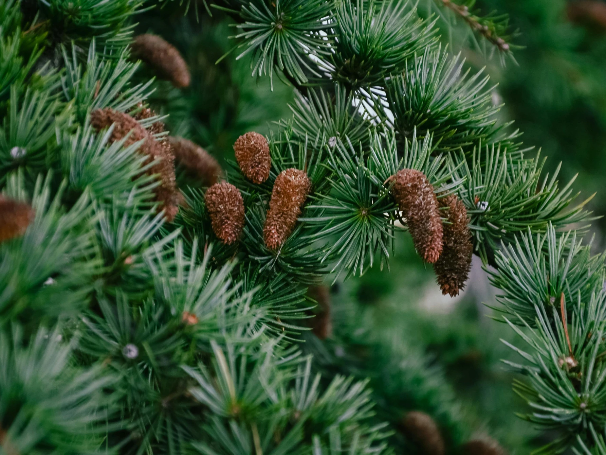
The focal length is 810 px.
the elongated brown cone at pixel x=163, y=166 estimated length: 0.05 meters.
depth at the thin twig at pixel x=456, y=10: 0.45 meters.
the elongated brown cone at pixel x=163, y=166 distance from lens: 0.33 meters.
